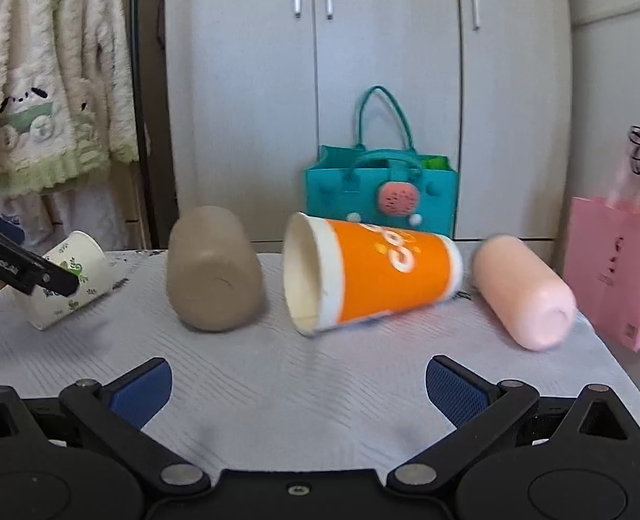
how far is the tan cup located at x=212, y=270 from the spot at x=525, y=229 in real life
Answer: 1011 millimeters
Let me know whether the spot at x=132, y=30 is farther from the camera than 1000 millimeters.
Answer: no
Need depth of the spot at x=410, y=109 from the camera.
Answer: 887 millimeters
Any pink bag in view?
Answer: yes
Find the grey patterned tablecloth. Give the pixel, then the depth in mm.
Answer: x=292, y=357, 273 millimeters
closer to camera: the spot at x=603, y=249 or the orange paper cup?
Answer: the orange paper cup
